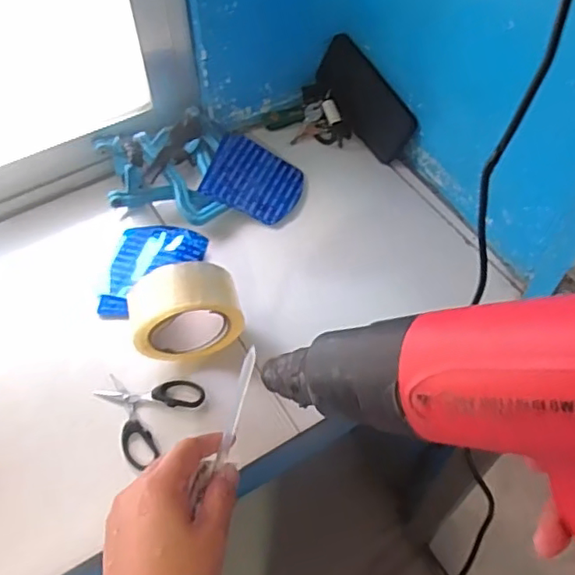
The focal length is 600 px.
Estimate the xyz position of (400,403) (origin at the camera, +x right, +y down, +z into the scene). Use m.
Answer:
(0.055, 0.056, 0.293)

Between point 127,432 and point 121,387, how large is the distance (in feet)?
0.165

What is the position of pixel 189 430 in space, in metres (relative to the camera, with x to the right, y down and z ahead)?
(-0.096, 0.140, 0.587)

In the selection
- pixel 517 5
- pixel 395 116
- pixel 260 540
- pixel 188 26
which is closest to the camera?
pixel 517 5

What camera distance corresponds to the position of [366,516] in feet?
4.434

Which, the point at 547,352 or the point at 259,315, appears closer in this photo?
the point at 547,352

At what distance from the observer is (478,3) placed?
572 mm

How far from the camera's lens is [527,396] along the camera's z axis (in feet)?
0.803

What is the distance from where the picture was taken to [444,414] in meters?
0.275

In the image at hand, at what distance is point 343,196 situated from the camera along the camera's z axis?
0.750 metres

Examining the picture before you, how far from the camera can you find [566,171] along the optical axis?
559mm

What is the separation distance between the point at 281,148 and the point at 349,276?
0.219m

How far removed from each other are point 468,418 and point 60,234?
0.598 metres

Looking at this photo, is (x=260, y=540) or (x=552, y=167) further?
(x=260, y=540)

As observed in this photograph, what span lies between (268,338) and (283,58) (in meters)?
0.373

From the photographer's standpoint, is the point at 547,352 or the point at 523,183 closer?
the point at 547,352

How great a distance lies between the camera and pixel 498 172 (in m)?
0.642

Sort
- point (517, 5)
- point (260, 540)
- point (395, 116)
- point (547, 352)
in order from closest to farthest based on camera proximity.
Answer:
point (547, 352), point (517, 5), point (395, 116), point (260, 540)

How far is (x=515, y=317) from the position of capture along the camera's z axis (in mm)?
264

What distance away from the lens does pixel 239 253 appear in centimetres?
69.0

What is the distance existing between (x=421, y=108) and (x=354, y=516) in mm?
978

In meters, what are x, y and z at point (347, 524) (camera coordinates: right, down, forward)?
(0.137, 0.539, 1.360)

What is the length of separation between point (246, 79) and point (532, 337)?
1.995 ft
